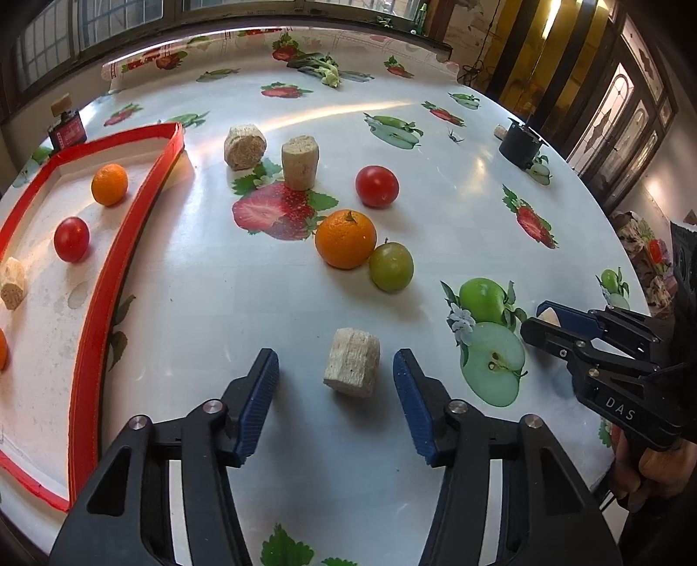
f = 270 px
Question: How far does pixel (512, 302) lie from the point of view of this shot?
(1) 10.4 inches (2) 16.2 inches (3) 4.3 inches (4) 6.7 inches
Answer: (4) 6.7 inches

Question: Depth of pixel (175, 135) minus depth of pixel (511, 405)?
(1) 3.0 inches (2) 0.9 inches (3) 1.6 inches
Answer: (3) 1.6 inches

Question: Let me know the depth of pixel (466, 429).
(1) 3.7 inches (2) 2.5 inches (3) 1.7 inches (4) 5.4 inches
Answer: (2) 2.5 inches

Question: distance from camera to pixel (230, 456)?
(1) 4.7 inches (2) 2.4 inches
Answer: (2) 2.4 inches

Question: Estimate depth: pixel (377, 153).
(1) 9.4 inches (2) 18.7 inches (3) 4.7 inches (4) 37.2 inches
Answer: (1) 9.4 inches

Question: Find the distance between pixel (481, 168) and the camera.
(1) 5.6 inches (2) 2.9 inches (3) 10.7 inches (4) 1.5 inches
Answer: (3) 10.7 inches

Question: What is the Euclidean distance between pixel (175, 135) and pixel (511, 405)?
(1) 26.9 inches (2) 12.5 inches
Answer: (2) 12.5 inches

